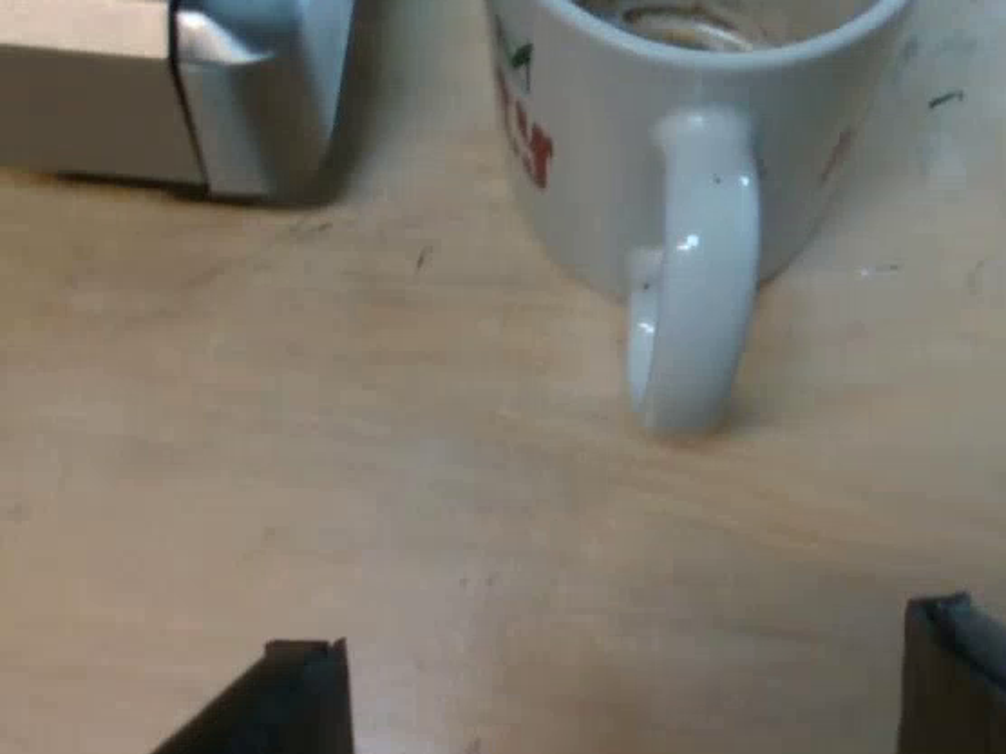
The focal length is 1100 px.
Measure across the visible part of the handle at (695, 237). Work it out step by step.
Actual size ≈ 6.1 cm
Edges: (685, 431), (703, 111)
Apparent size = √((703 - 685)² + (431 - 111)²) = 321 px
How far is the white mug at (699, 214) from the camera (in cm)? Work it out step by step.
Actual size ≈ 7.1 cm
Edges: (699, 51), (699, 429)
Apparent size = 429 - 51 = 378 px
Distance from the camera = focal length · actual size / apparent size = 1100 · 7.1 / 378 = 20.7 cm
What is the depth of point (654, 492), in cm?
26.0
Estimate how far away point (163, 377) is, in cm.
26.2
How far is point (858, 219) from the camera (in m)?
0.284
